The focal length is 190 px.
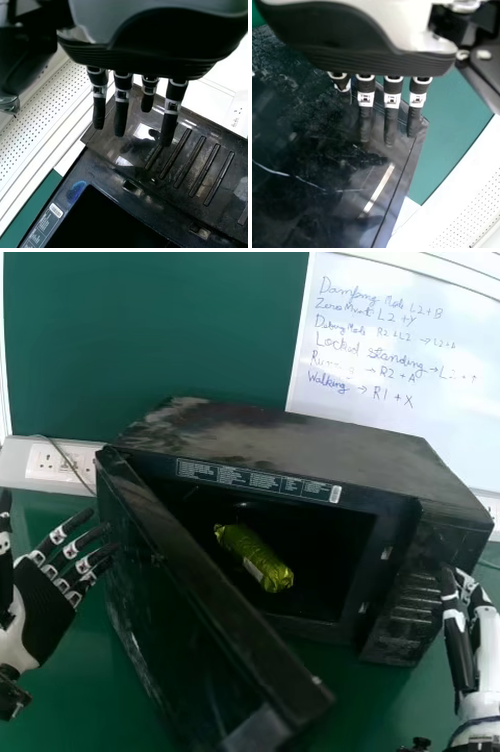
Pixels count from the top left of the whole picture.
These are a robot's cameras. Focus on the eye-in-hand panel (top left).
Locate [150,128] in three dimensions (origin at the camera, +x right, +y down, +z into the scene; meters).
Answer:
(0.030, 0.006, 0.214)

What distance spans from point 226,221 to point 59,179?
2.168 ft

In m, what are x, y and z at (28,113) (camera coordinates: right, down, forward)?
(-0.487, -0.048, 0.890)

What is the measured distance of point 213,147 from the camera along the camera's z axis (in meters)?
0.19

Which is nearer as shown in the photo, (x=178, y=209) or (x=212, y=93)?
(x=178, y=209)

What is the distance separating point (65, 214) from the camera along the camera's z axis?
221mm

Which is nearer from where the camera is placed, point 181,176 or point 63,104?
point 181,176

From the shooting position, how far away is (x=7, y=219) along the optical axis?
0.65m

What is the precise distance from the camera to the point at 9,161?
30.67 inches

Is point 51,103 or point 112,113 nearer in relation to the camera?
point 112,113

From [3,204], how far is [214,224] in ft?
2.80

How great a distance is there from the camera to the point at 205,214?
162 mm

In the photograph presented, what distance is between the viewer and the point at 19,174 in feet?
2.42

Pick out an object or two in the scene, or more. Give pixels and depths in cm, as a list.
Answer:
- slotted panel (189, 166): 18.6 cm

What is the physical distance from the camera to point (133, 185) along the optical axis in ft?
0.72

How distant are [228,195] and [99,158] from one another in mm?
157

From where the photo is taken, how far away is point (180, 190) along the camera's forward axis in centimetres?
17.9

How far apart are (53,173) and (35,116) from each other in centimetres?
31.4
